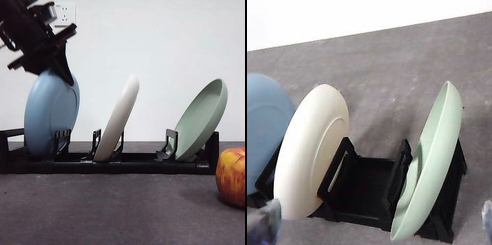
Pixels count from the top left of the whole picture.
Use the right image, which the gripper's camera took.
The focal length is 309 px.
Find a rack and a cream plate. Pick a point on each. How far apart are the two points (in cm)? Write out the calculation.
Rack: at (364, 186), depth: about 50.1 cm
Cream plate: at (309, 151), depth: about 35.1 cm
Difference across the image: about 7.7 cm
Depth difference = 50.1 - 35.1 = 15.0 cm
Straight-line distance = sqrt(difference across the image^2 + depth difference^2) = sqrt(7.7^2 + 15.0^2) = 16.9 cm
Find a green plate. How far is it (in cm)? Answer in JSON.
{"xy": [430, 165], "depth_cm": 27.1}
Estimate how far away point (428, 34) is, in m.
0.714
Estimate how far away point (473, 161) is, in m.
0.463
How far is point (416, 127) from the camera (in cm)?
55.1
